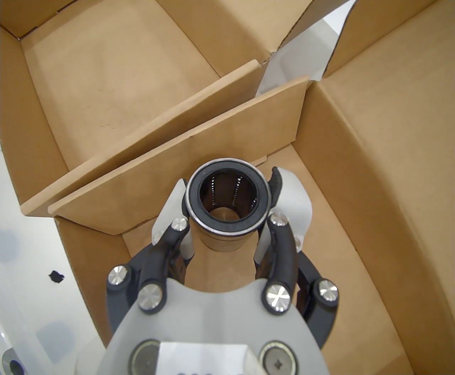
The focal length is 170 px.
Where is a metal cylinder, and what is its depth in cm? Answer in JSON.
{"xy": [228, 198], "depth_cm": 13.9}
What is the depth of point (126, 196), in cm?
12.8
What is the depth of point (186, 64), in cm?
19.2
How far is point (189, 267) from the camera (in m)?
0.162
